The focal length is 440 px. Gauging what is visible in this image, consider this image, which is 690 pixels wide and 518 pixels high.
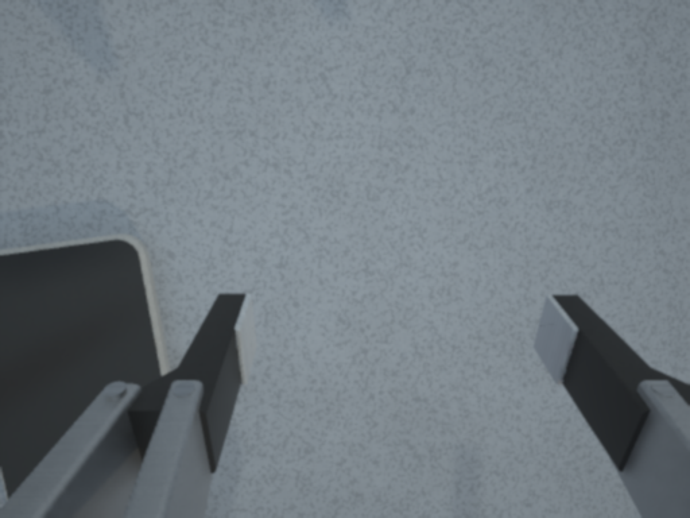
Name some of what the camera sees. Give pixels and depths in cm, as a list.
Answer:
- phone (70, 339): 18.0 cm

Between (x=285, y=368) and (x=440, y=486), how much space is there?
0.319ft

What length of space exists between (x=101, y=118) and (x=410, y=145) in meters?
0.13

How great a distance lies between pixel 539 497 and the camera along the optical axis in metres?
0.22

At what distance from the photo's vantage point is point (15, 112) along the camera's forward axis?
6.97 inches

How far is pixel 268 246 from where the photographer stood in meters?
0.20

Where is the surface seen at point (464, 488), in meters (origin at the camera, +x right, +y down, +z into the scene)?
(0.059, 0.114, 0.218)

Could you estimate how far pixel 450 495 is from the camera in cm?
21.8

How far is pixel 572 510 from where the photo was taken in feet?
0.75

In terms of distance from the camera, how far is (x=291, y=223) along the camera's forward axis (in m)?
0.20

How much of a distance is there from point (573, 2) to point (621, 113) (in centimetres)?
5.7

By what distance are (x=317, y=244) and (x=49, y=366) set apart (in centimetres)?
12.0

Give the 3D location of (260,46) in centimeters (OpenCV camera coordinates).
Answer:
(-3.6, -9.0, 18.7)

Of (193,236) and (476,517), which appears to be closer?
(193,236)

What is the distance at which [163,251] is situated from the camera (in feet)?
0.62

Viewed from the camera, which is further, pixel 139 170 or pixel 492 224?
pixel 492 224

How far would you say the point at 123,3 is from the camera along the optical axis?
0.18 m

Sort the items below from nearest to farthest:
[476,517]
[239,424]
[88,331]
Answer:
[88,331] < [239,424] < [476,517]
